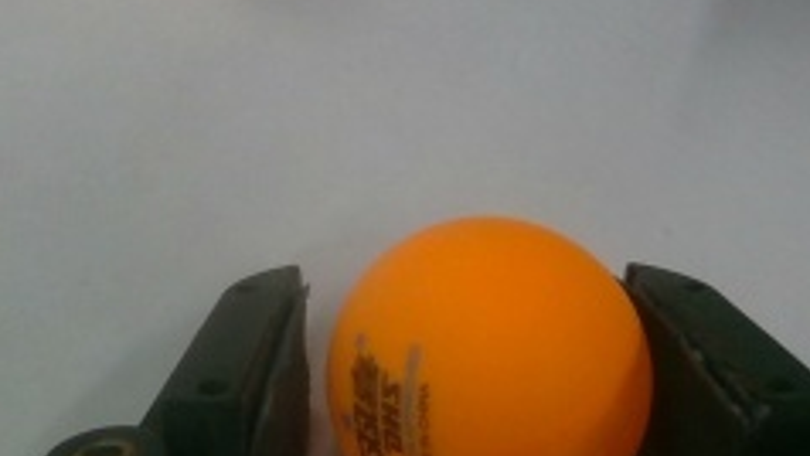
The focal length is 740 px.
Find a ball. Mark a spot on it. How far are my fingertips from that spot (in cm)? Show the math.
Where the fingertips would meet: at (459, 321), depth ~ 11.2 cm
Ball: at (488, 362), depth ~ 6.5 cm
Forward = object depth - fingertip depth = 6.5 - 11.2 = -4.7 cm
Right of the fingertips ~ -0.2 cm
Down from the fingertips ~ 0.1 cm
Distance = sqrt(forward**2 + right**2 + down**2) = sqrt((-4.7)**2 + (-0.2)**2 + 0.1**2) = 4.7 cm
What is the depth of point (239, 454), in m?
0.07
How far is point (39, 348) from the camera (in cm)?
10.7
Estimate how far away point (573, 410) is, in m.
0.07
